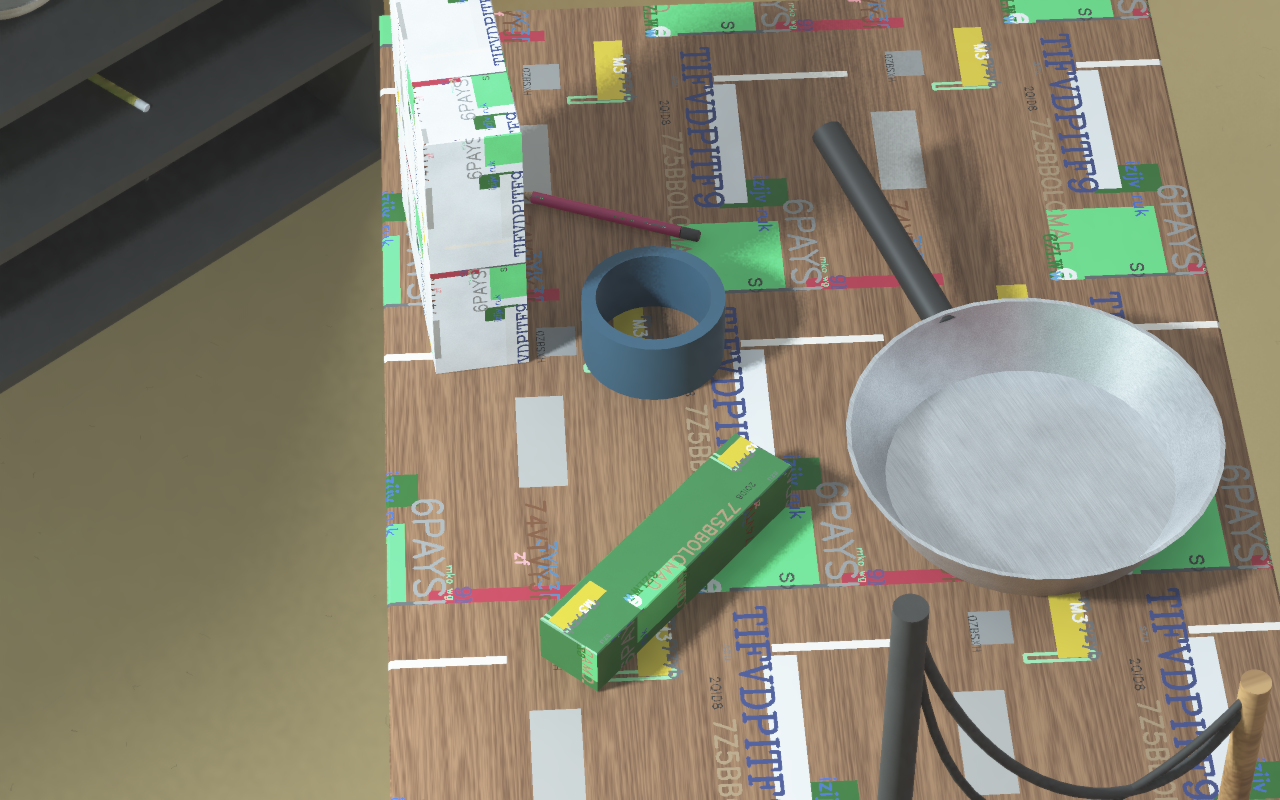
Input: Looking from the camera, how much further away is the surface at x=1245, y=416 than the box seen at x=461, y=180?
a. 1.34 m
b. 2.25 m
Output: a. 1.34 m
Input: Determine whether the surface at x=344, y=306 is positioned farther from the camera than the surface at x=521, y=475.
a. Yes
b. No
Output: a. Yes
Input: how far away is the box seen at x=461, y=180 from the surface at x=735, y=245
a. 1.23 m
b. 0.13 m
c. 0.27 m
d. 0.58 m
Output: c. 0.27 m
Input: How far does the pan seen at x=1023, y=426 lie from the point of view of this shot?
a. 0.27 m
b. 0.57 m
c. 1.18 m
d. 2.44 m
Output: d. 2.44 m
